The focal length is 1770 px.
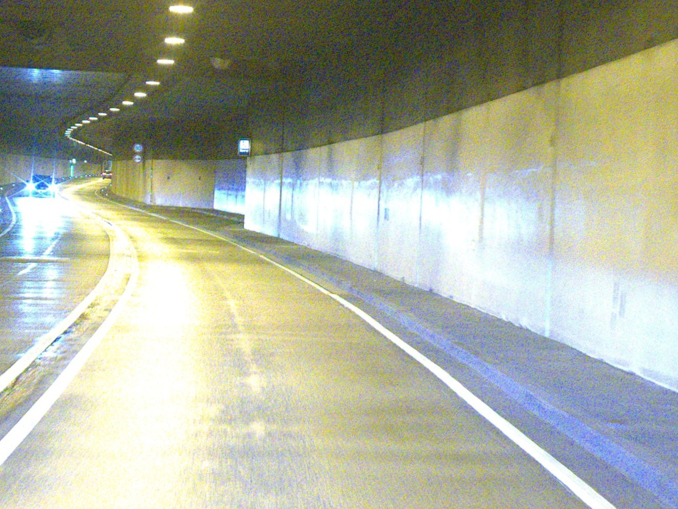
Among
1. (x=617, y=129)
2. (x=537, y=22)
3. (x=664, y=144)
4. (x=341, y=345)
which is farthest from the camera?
(x=537, y=22)

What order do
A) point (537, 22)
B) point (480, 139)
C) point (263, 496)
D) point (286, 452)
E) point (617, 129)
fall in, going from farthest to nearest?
point (480, 139), point (537, 22), point (617, 129), point (286, 452), point (263, 496)

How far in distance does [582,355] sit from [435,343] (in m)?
2.52

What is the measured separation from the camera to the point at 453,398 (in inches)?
525

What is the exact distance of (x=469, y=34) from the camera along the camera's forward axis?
24.9 meters

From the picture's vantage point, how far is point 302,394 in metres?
13.4

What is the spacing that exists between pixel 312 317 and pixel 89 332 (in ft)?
11.6

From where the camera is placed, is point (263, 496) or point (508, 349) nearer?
point (263, 496)

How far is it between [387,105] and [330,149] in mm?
10114

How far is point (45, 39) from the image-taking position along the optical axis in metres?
44.7

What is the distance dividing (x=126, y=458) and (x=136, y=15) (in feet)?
82.7

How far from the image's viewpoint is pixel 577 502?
350 inches

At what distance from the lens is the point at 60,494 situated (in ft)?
29.9

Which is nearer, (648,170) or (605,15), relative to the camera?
(648,170)

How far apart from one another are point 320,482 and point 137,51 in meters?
39.2

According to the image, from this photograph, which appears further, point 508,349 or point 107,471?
point 508,349

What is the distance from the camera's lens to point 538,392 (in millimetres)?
13455

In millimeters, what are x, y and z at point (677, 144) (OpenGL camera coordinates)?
(2630, 850, -13833)

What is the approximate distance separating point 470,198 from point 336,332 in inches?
231

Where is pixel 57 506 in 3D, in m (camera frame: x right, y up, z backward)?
(-1.42, -1.26, -8.90)

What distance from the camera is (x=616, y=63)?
52.7 feet

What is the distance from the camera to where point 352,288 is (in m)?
27.3

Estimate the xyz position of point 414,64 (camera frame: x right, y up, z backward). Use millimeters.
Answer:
(1359, 3383, -31704)
